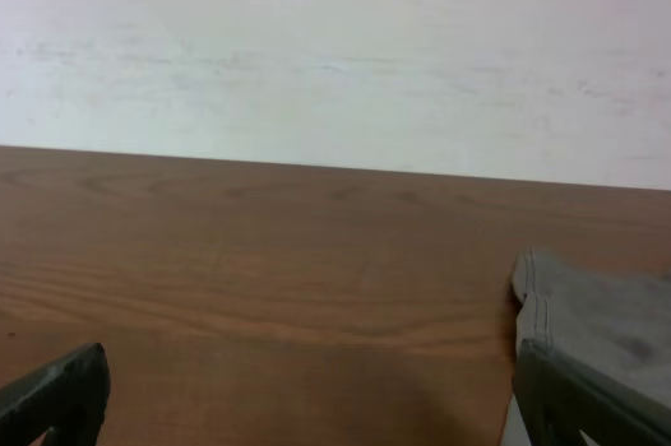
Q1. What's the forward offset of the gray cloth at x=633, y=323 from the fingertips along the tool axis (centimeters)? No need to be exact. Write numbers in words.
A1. twenty-one centimetres

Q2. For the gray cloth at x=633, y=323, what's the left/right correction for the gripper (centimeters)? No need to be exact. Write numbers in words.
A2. right twenty-eight centimetres

